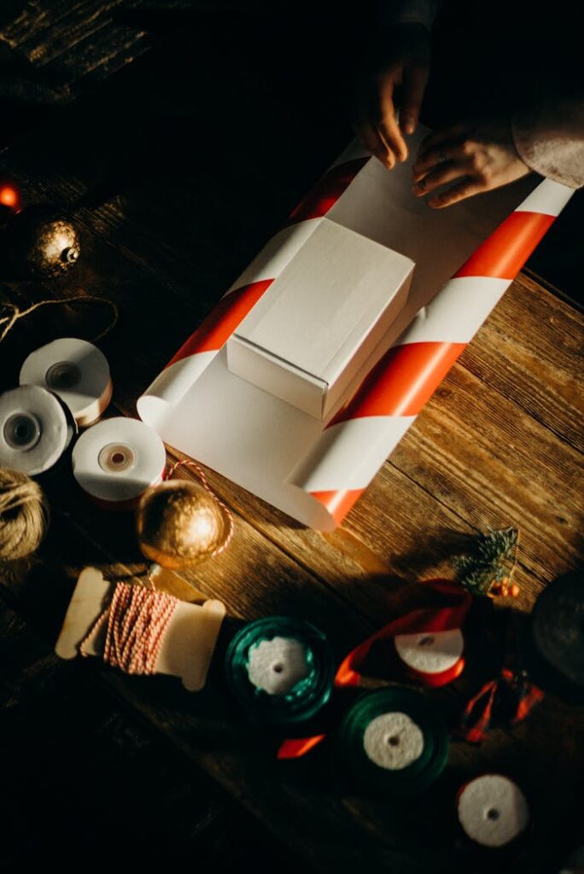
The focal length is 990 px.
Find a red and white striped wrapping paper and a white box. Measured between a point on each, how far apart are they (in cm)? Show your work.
Red and white striped wrapping paper: at (390, 380), depth ≈ 84.9 cm
White box: at (320, 318), depth ≈ 86.4 cm
Offset across the image ≈ 8.1 cm
Depth offset = 86.4 − 84.9 = 1.5 cm
Total distance = √(offset across the image² + depth offset²) = √(8.1² + 1.5²) = 8.2 cm
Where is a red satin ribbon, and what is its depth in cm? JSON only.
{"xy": [400, 625], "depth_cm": 83.1}
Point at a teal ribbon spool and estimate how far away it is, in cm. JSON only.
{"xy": [300, 690], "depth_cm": 80.7}
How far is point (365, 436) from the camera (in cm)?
83.0
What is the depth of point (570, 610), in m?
0.79
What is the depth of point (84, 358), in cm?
87.8
